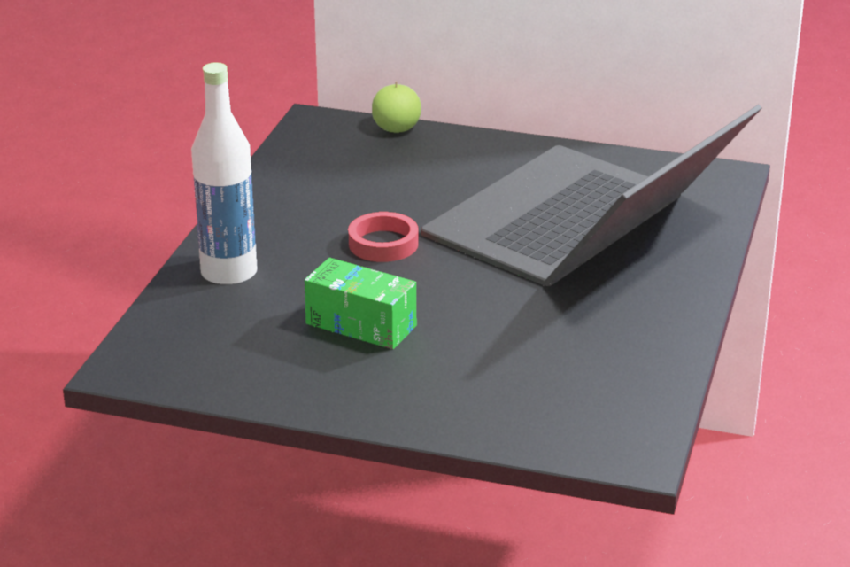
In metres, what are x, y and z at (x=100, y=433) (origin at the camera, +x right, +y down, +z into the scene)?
(-0.568, 0.263, 3.193)

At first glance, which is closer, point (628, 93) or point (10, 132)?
point (628, 93)

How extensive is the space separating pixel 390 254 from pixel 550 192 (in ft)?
0.94

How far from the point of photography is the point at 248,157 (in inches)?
94.18

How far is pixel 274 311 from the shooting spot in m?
2.40

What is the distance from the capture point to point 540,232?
255.0 cm

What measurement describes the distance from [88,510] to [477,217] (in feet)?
2.92

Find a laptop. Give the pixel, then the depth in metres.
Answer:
(565, 207), 2.610 metres

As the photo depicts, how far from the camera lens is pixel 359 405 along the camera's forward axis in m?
2.22

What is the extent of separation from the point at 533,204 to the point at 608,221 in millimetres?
289

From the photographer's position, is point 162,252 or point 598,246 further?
point 162,252

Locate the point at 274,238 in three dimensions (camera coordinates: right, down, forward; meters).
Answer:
(-0.211, -0.063, 2.563)

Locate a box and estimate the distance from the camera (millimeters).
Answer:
[360,303], 2311 millimeters

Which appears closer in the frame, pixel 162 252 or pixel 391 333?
pixel 391 333

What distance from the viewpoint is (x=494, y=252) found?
8.216 ft

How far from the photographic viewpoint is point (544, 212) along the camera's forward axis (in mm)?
2601

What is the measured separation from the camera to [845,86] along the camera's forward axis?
438.2 cm

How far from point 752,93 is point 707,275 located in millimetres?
490

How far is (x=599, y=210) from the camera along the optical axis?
2603 millimetres
